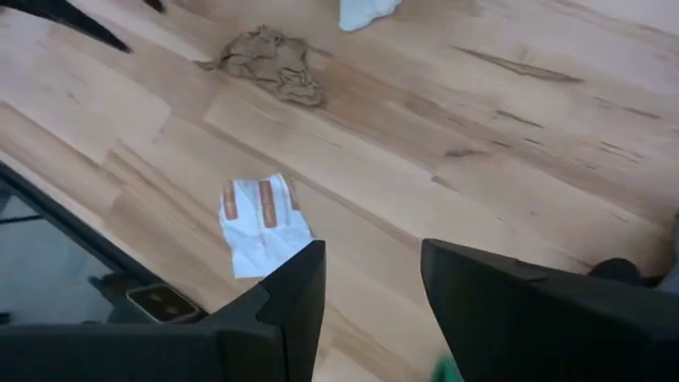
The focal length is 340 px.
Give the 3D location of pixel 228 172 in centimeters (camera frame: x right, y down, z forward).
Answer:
(-10.0, -1.9, 30.4)

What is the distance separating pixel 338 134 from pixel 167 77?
186 millimetres

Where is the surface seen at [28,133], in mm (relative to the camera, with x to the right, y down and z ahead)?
(-330, -64, 357)

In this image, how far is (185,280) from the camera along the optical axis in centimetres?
29.6

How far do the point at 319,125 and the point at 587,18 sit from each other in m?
0.226

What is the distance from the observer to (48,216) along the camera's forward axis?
336mm

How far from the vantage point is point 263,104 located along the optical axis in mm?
308

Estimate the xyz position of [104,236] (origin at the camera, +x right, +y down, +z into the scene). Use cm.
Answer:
(-22.3, 4.0, 32.0)

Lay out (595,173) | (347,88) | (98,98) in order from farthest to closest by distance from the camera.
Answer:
(98,98), (347,88), (595,173)

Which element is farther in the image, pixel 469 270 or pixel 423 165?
pixel 423 165

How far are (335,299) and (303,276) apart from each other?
19.9 cm

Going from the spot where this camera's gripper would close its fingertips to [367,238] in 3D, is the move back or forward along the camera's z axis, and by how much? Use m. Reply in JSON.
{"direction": "forward", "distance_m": 0.162}

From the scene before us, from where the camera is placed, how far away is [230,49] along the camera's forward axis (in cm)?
32.4

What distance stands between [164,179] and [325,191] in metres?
0.154

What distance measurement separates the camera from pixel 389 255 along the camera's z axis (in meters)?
0.265

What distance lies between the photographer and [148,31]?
347 mm

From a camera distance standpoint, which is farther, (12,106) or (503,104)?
(12,106)

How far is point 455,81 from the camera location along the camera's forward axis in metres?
0.276

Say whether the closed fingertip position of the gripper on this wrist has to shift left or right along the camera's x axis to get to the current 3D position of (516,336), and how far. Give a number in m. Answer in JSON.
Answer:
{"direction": "right", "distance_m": 0.017}

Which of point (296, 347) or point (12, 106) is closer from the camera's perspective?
point (296, 347)

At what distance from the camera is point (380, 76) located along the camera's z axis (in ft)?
0.951

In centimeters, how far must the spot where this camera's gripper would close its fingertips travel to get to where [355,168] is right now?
17.7

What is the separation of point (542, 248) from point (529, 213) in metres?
0.026

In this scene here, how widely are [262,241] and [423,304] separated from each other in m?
0.133

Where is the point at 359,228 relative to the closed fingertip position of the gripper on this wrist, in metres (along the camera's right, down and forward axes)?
(0.004, 0.009, 0.164)

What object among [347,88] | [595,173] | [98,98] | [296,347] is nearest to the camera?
[296,347]

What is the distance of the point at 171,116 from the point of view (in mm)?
326
